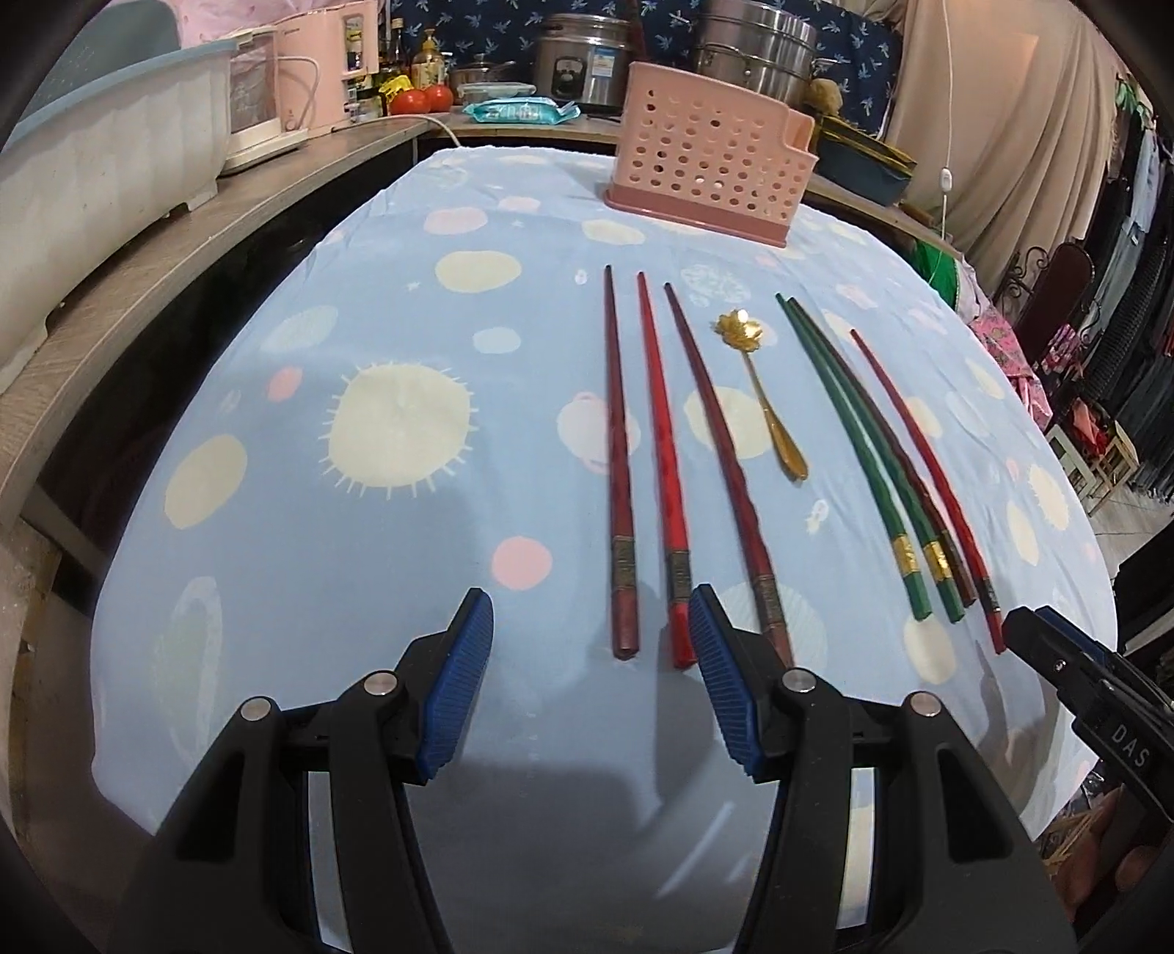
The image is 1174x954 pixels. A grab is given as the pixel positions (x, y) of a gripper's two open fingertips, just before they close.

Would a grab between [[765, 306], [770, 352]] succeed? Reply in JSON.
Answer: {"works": false, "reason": "slips"}

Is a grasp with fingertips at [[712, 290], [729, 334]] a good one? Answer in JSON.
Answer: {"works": false, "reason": "finger_hits_object"}

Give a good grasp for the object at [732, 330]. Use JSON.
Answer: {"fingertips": [[726, 307], [753, 359]]}

